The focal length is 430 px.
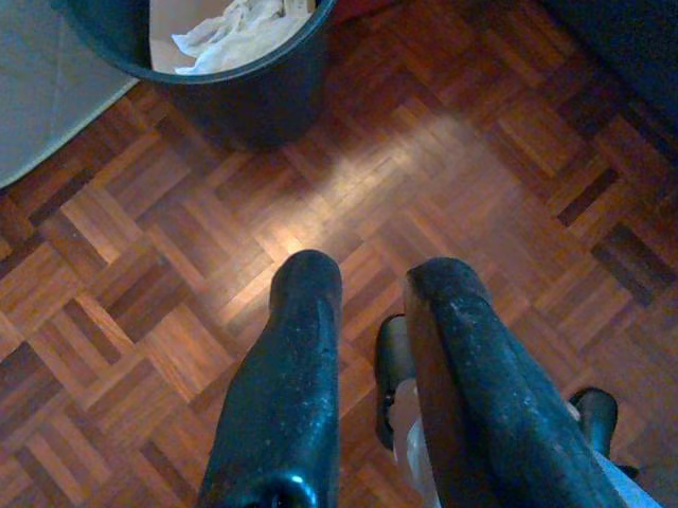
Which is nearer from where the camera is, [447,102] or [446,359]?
[446,359]

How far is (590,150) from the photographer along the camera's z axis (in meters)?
0.666

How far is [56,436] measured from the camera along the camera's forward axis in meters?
0.624

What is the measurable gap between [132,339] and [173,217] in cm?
19.4

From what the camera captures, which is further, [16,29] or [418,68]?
[418,68]

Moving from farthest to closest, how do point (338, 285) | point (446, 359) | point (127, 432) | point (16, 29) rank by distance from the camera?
point (127, 432) > point (16, 29) > point (338, 285) > point (446, 359)

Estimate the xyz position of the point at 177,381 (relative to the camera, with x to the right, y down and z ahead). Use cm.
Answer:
(-23.8, 18.8, 63.0)

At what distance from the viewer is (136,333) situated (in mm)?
640

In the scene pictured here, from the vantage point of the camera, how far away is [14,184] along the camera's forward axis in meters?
0.673

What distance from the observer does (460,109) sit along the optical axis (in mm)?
674

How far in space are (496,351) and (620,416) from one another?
28.22 inches

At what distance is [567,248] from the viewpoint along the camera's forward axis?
0.649m

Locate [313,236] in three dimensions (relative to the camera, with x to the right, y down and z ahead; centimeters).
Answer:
(-3.8, -2.9, 65.4)

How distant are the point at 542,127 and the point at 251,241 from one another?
497mm

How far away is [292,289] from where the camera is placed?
81 mm

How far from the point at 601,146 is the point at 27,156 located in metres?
0.893

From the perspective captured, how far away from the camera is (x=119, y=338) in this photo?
2.100 ft

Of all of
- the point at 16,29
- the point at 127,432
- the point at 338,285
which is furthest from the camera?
the point at 127,432

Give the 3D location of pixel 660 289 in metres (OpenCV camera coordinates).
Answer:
(0.495, 0.052, 0.640)

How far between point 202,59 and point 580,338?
652 millimetres

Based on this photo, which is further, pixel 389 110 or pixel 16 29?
pixel 389 110

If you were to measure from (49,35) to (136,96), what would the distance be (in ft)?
0.577

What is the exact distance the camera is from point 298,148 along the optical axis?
0.670 metres
